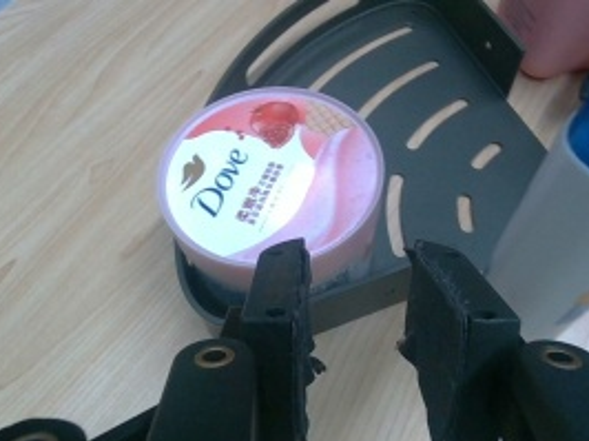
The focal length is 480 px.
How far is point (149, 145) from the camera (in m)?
0.310
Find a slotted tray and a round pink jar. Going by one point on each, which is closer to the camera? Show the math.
Slotted tray: pixel (437, 43), depth ≈ 34.0 cm
Round pink jar: pixel (271, 171), depth ≈ 20.2 cm
Depths: 20.2 < 34.0
Answer: round pink jar
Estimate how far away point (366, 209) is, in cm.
19.2
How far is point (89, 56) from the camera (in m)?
0.354
